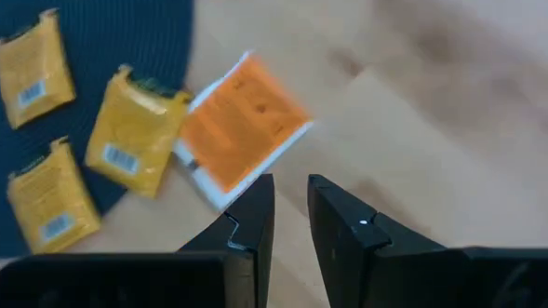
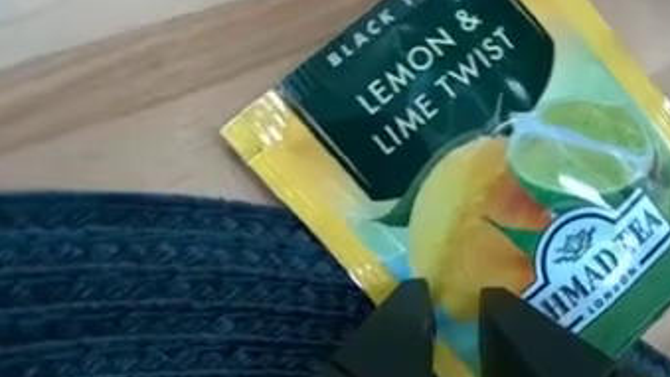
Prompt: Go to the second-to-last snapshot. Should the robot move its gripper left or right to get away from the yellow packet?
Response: Right

